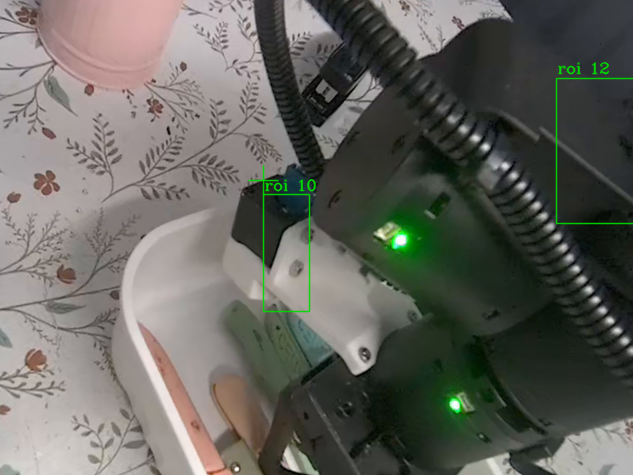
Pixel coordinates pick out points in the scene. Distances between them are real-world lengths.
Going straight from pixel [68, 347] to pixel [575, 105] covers 10.2 inches.
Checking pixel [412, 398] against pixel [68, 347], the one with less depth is pixel [412, 398].
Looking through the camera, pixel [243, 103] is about 19.1 inches away.
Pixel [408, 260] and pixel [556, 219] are 1.5 inches apart.
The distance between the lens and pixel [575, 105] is 6.7 inches.
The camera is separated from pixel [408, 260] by 7.0 inches.
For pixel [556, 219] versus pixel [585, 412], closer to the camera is pixel [556, 219].
